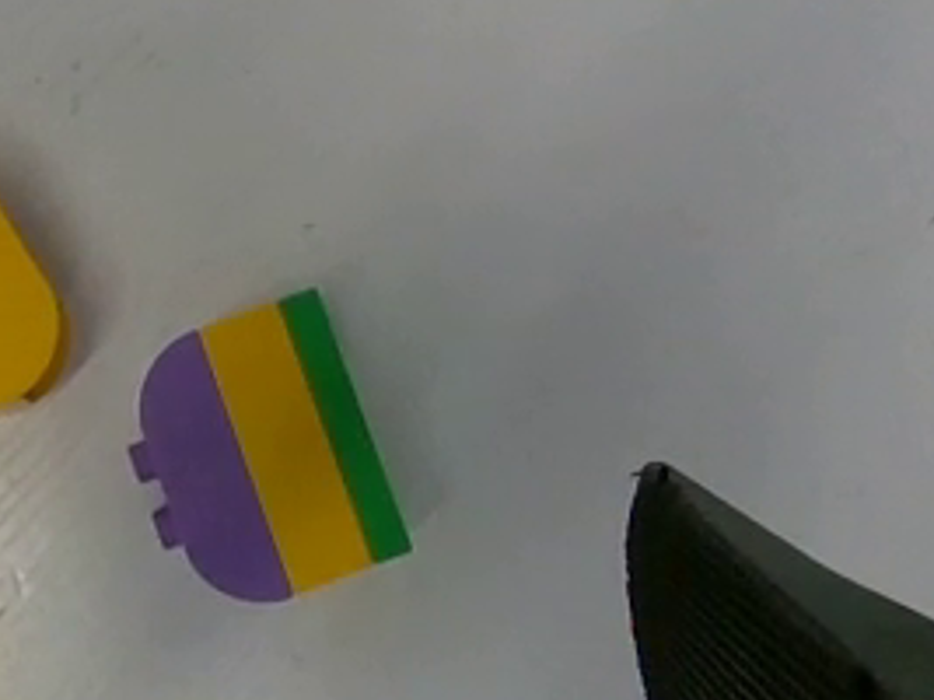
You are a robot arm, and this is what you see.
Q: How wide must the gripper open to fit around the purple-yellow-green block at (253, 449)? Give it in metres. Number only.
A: 0.048
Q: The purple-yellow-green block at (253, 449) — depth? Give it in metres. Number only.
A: 0.307
